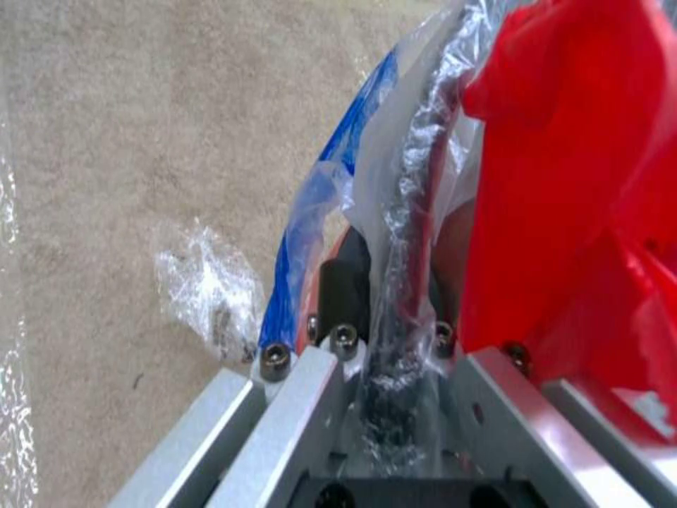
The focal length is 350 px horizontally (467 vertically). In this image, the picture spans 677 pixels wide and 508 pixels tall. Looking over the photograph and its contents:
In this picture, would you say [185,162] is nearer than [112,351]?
No

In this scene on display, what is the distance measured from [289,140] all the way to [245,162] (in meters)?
0.083

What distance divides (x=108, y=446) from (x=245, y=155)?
1.052ft

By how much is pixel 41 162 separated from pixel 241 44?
315 millimetres

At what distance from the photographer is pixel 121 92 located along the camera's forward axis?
467 millimetres

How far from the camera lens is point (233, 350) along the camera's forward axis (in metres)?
0.393

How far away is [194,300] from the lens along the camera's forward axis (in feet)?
1.276

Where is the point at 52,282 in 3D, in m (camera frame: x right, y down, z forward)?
(-0.308, 0.024, 0.368)

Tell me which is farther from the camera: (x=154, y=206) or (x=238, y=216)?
(x=238, y=216)

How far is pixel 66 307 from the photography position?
36.6 centimetres

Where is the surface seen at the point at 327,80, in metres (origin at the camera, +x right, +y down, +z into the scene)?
(-0.021, -0.238, 0.633)

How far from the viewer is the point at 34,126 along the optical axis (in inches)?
16.11

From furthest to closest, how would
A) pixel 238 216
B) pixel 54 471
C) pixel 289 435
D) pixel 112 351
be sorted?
pixel 238 216 → pixel 112 351 → pixel 54 471 → pixel 289 435

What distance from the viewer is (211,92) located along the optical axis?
20.67 inches

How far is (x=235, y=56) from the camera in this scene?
0.563 meters

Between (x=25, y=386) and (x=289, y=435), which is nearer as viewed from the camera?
(x=289, y=435)

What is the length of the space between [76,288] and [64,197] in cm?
8.6

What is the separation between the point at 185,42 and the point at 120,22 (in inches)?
3.46

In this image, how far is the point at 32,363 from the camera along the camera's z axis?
0.341 metres

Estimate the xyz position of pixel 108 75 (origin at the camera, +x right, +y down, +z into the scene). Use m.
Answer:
(-0.313, -0.181, 0.466)

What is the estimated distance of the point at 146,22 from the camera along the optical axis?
0.515 m

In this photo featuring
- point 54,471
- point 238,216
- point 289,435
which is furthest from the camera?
point 238,216

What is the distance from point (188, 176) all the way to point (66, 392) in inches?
9.17
